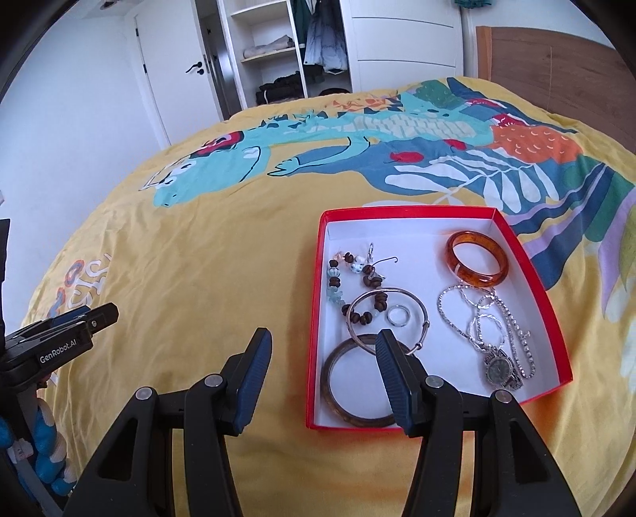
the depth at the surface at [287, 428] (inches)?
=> 5.9 inches
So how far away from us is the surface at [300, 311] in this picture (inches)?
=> 8.6 inches
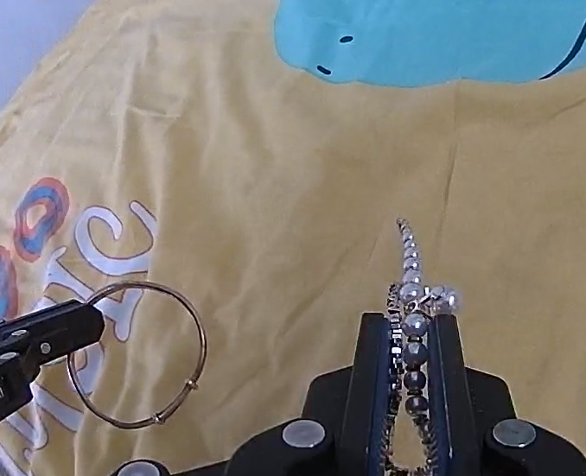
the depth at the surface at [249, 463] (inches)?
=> 3.0 inches
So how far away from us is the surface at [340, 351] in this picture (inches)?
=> 10.2 inches
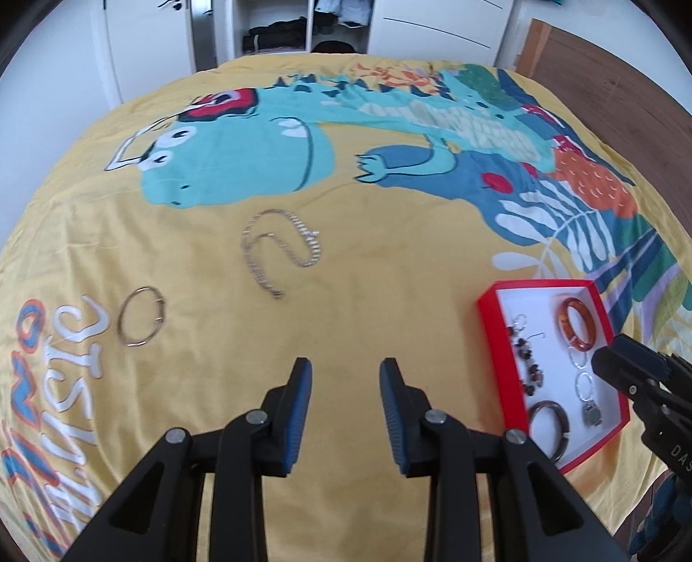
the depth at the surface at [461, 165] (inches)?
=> 15.6 inches
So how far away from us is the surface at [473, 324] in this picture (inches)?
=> 9.9 inches
